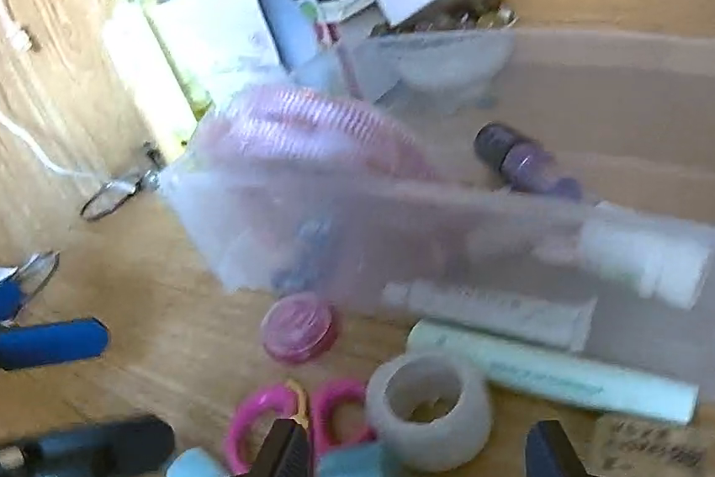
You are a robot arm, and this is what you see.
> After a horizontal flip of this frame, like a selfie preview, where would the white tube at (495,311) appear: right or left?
Left
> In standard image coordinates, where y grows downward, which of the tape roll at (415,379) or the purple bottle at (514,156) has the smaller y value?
The purple bottle
